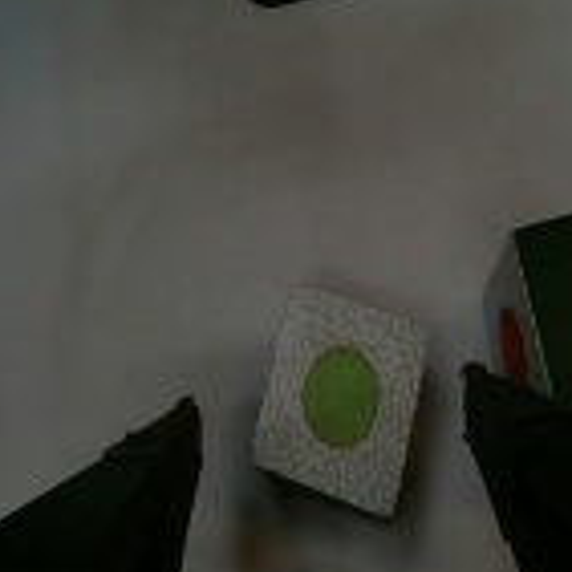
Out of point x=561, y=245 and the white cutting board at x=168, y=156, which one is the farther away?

the white cutting board at x=168, y=156

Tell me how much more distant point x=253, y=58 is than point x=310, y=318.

0.044 metres

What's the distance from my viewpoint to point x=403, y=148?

0.172 metres

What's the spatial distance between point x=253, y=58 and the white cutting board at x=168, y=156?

0.032 metres

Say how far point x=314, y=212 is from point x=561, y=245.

0.066 metres

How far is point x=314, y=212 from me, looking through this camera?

0.171 metres

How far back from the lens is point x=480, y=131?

0.170 metres

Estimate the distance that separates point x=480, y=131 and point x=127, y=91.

0.101 metres

